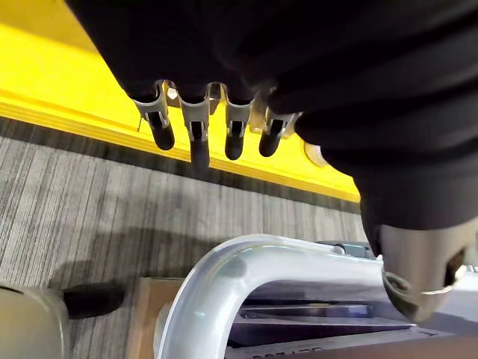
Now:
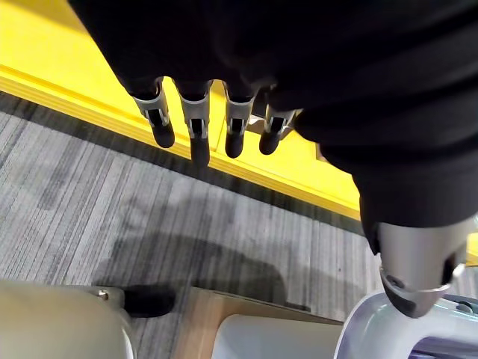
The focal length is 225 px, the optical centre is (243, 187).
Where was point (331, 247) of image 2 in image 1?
[283, 219]
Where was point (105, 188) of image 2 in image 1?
[26, 188]
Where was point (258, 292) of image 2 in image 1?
hidden
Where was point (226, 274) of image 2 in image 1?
[178, 259]
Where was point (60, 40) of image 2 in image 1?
out of view
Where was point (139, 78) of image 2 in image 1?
on the gripper
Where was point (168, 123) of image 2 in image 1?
on the gripper
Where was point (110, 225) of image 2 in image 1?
[37, 227]
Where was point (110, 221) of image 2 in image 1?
[37, 222]
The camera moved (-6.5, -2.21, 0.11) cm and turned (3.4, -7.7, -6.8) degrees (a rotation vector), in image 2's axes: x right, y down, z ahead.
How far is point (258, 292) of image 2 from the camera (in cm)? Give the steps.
In image 1: hidden, so can't triangulate
Depth ≈ 59.0 cm
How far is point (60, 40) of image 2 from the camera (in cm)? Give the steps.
In image 1: out of view, so can't triangulate
Depth ≈ 39.8 cm
